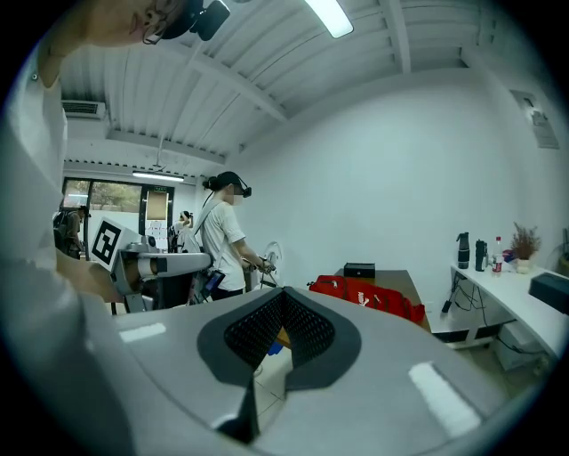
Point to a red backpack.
(365, 292)
